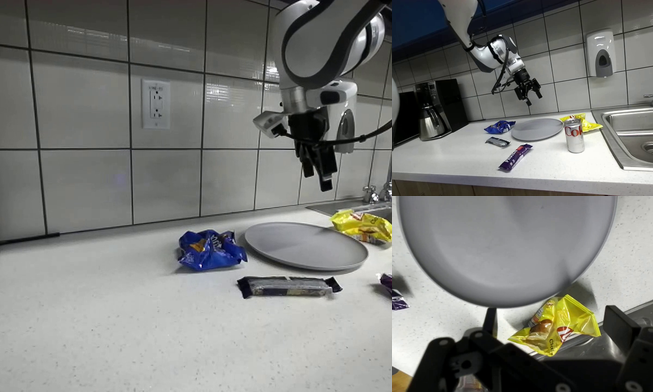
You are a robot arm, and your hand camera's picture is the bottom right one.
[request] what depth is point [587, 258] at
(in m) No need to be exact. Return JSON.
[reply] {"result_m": 0.31}
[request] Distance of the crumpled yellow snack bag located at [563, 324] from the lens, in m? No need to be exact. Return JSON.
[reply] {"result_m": 0.33}
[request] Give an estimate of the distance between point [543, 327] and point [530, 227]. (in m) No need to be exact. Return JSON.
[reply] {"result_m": 0.18}
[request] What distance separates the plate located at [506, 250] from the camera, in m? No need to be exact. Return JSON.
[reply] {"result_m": 0.28}
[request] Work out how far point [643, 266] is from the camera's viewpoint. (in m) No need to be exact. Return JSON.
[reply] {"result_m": 0.36}
